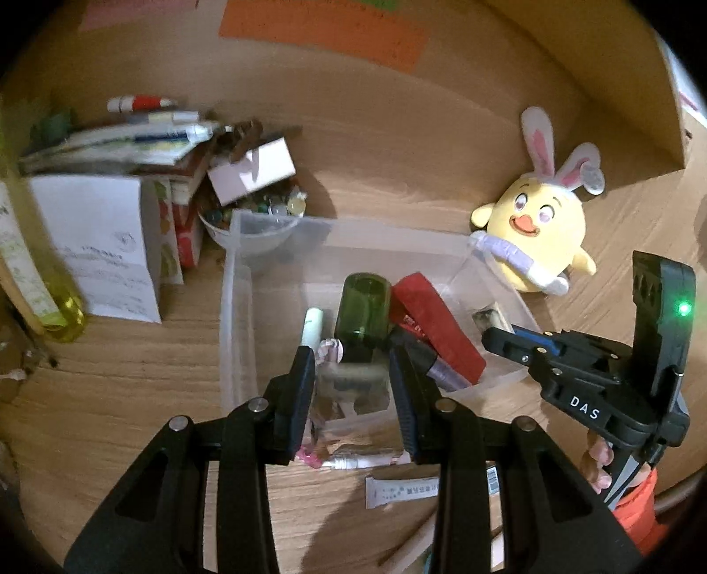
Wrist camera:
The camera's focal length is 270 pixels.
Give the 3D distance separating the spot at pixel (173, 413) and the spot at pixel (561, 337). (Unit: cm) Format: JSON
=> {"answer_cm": 29.7}
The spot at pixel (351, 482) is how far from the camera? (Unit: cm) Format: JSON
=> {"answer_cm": 15.4}
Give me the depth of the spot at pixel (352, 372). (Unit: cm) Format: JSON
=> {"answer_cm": 18.3}
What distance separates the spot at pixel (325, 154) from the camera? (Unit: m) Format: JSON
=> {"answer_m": 0.283}
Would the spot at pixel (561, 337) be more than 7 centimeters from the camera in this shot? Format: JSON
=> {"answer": true}
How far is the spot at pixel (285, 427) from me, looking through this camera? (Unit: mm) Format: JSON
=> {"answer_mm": 69}
